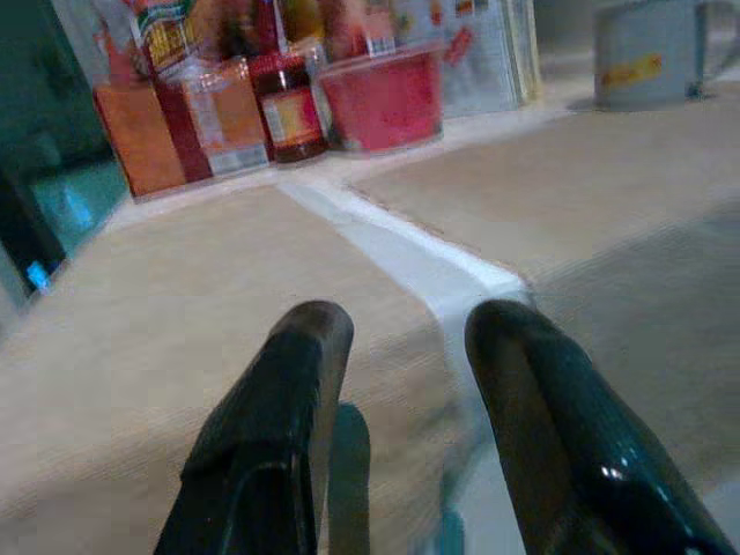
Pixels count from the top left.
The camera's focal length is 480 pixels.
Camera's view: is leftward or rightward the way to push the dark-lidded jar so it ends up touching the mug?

rightward

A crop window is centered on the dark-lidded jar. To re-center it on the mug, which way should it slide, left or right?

right

